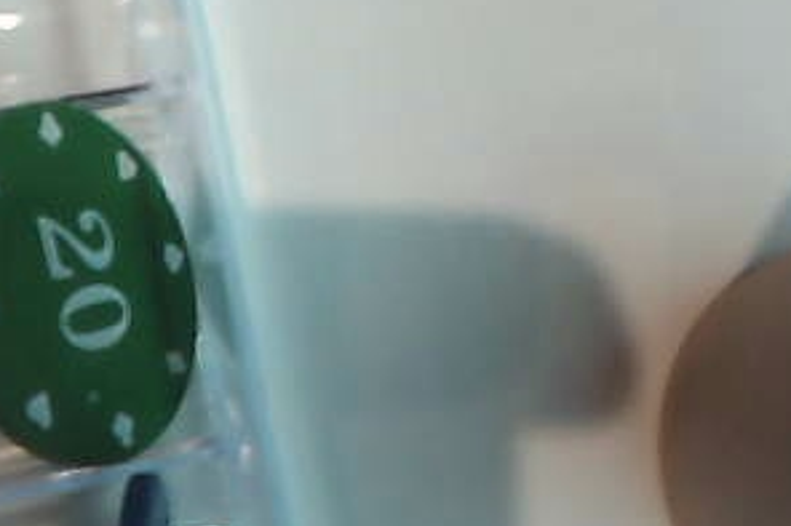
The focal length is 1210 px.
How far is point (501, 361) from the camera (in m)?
0.158
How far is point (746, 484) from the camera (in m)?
0.136
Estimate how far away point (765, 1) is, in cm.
17.2
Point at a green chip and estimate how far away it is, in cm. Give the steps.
Location: (60, 281)
Edges: (64, 102), (64, 465)
Apparent size = 465 - 102 = 363 px
Actual size ≈ 4.0 cm
Depth = focal length × actual size / apparent size = 1210 × 4.0 / 363 = 13.3 cm
